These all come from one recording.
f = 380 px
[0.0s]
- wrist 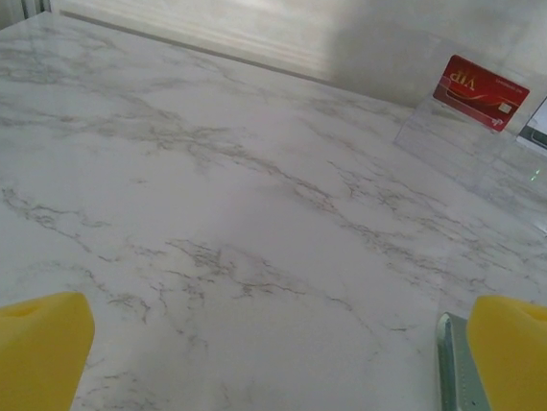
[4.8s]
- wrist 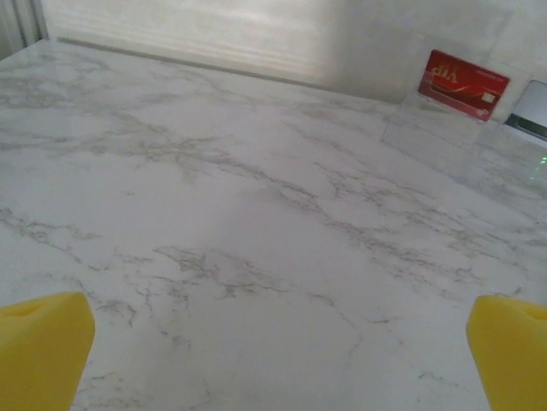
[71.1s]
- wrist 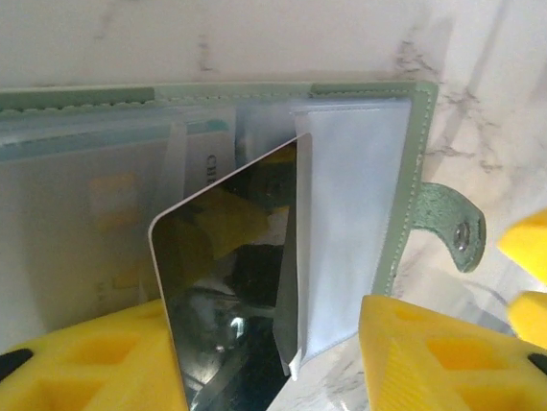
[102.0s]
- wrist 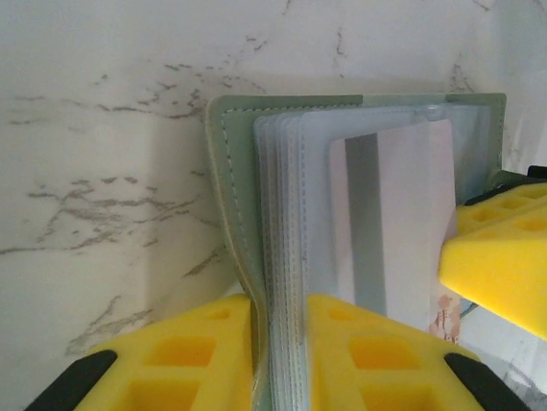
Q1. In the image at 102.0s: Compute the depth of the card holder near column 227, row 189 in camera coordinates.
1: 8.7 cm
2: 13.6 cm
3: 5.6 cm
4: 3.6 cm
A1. 1

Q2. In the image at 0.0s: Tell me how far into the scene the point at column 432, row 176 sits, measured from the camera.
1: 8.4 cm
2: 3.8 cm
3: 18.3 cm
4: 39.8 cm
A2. 4

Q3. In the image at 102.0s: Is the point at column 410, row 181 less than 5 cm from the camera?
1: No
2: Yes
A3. 1

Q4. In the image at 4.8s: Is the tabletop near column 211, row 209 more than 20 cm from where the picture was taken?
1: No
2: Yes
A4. 2

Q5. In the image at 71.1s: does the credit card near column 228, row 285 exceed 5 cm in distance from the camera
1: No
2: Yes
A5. 2

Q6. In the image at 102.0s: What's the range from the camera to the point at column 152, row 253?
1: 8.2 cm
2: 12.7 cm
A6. 1

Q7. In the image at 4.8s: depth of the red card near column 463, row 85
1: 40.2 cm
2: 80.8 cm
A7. 1

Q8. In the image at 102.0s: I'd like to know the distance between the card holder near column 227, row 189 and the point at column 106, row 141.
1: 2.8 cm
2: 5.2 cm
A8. 1

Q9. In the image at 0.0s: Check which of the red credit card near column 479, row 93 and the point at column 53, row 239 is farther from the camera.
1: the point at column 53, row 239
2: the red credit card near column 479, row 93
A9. 2

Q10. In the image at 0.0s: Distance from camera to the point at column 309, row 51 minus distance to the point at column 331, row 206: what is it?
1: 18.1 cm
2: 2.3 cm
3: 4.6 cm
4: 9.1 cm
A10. 1

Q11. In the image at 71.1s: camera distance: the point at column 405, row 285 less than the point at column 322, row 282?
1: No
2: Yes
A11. 1

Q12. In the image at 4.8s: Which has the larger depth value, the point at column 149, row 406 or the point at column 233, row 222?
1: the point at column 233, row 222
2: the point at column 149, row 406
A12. 1

